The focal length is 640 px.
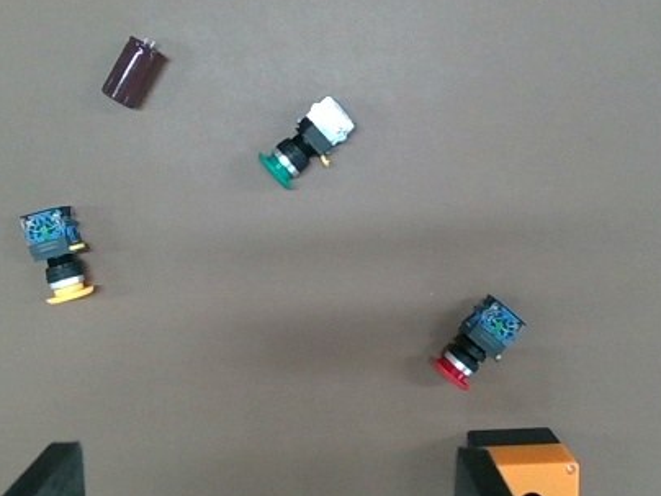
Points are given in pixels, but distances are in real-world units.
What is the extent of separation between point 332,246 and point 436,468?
0.751 feet

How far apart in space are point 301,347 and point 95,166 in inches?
9.39

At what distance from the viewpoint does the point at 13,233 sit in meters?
0.545

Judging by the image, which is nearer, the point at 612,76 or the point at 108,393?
the point at 612,76

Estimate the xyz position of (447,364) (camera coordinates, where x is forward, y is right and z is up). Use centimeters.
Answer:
(54.7, 10.0, -9.9)

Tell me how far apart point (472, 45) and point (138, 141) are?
0.291 metres

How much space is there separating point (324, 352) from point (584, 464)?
0.262 meters

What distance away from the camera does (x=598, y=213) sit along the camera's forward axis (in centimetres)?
54.6

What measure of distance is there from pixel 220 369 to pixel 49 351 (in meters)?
0.154

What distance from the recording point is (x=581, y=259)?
553 mm

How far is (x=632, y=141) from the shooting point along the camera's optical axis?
53.5 cm

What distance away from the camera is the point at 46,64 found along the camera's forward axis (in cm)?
51.9

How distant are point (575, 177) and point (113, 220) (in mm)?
397

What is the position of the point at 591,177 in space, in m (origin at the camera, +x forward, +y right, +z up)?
(0.541, 0.222, 0.060)

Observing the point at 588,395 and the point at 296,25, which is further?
the point at 588,395

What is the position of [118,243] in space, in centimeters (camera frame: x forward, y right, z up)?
(54.7, -18.5, 0.4)

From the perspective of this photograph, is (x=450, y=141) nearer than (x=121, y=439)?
Yes

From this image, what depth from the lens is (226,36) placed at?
0.516 meters

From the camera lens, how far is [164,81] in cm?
52.2

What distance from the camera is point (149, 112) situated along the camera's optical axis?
527mm

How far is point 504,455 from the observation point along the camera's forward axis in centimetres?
53.8
